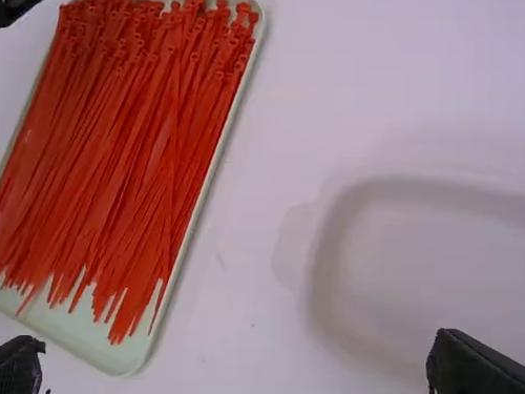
Image vertical correction to aim the gripper at the tray seen at (125, 361) = Down.
the tray seen at (125, 361) side relative to gripper (left/right) = Left.
the tray seen at (125, 361) ahead of fingertips along the approach axis = 198 mm.
